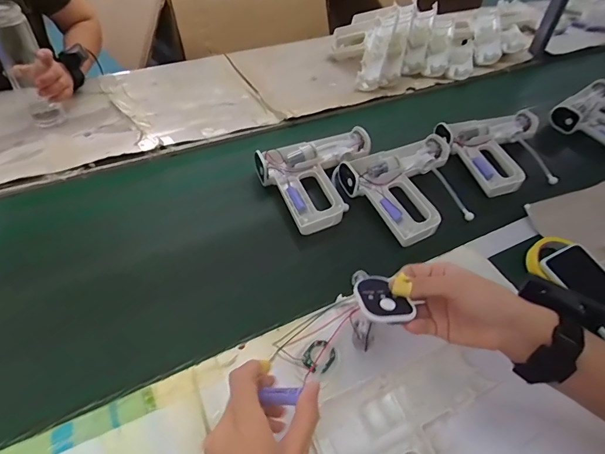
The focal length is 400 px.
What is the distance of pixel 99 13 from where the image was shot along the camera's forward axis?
152.9 cm

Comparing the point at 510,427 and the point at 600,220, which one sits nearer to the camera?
the point at 510,427

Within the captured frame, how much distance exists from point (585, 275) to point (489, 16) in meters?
0.940

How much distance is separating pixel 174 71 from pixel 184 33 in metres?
0.106

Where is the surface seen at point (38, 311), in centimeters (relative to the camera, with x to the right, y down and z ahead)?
(-42.9, 13.7, 65.8)

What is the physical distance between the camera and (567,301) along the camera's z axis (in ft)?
1.206

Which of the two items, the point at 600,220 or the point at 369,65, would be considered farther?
the point at 369,65

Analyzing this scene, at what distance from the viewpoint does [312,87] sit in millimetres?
1024

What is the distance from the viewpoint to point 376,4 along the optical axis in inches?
74.28

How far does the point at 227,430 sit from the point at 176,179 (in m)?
0.513

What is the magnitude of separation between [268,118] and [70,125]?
394 millimetres

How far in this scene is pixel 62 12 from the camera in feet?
3.064

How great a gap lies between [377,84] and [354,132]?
260 millimetres

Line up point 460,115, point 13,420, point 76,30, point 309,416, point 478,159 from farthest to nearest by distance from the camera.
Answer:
point 460,115 > point 76,30 > point 478,159 > point 13,420 > point 309,416

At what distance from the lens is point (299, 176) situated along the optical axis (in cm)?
69.5

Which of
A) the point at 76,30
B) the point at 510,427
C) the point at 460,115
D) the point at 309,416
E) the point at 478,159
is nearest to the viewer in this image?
the point at 309,416

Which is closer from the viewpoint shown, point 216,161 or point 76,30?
point 216,161

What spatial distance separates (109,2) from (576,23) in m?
1.525

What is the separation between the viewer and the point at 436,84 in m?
1.006

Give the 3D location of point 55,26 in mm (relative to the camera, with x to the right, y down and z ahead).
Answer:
(-579, -470, 947)

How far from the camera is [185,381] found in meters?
0.449

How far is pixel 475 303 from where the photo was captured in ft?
1.161

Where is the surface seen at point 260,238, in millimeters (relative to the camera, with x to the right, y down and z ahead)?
(-70, 19, 672)
